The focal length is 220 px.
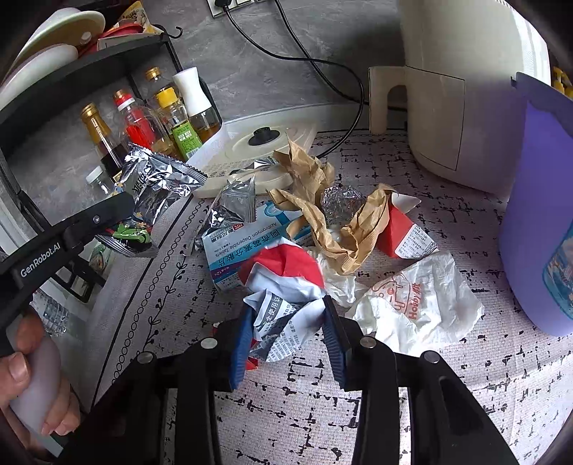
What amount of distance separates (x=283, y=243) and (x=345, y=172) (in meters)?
0.20

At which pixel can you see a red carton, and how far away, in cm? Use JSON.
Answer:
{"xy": [404, 233], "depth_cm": 15.9}

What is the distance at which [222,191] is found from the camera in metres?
0.23

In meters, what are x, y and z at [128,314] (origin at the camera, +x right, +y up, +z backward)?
(-0.193, -0.085, -0.209)

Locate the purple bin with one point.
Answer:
[537, 214]

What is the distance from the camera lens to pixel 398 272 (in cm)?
16.6

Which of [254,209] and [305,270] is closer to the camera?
[305,270]

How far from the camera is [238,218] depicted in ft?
0.68

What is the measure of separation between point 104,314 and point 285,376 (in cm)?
26.9

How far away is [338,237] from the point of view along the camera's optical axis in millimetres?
162

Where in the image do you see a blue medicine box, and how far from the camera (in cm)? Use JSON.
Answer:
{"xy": [250, 235], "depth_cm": 20.5}

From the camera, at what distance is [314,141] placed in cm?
35.9

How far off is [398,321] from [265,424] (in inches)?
4.53

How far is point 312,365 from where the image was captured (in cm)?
13.8

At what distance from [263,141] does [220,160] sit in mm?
79

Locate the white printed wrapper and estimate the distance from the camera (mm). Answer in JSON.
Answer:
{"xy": [419, 304], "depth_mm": 127}

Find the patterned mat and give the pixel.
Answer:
(437, 429)

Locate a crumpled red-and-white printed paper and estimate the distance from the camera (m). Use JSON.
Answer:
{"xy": [282, 286], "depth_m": 0.113}

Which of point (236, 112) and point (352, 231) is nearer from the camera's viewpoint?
point (352, 231)

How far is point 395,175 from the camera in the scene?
0.25 m

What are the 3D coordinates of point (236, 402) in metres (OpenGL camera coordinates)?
(-0.037, -0.116, -0.130)

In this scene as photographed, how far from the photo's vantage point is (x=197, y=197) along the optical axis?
1.099 ft
